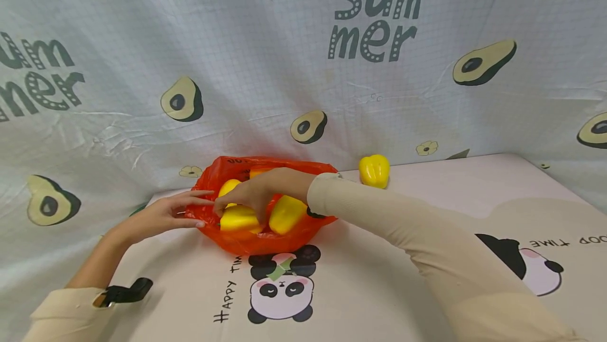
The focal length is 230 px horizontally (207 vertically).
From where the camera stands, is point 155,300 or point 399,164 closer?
point 155,300

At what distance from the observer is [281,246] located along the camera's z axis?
0.406 meters

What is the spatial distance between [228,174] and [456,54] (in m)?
0.562

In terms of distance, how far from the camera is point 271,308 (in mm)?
366

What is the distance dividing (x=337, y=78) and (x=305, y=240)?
1.141 feet

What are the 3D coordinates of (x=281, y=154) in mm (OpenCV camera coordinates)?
(-63, -47, 578)

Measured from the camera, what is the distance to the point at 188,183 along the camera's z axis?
2.038 ft

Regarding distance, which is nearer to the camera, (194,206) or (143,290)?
(143,290)

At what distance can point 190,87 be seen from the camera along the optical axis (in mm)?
454

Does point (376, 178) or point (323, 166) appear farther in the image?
point (376, 178)

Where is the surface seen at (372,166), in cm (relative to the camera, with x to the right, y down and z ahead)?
(15.5, -1.4, 53.1)

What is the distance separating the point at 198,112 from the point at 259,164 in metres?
0.183

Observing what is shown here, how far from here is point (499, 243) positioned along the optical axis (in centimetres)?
40.2

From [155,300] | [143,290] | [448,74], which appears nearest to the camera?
[143,290]

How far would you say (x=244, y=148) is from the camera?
1.868 feet

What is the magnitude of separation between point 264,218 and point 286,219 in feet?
0.140

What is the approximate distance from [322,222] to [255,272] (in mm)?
164

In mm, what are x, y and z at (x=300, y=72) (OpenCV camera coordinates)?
(-10, -208, 432)

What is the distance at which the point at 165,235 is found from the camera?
19.64 inches

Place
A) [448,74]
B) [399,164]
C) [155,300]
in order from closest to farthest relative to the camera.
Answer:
[155,300] → [448,74] → [399,164]

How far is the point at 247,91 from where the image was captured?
0.461 metres

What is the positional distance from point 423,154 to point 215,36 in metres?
0.544

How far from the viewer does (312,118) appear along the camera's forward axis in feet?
1.683
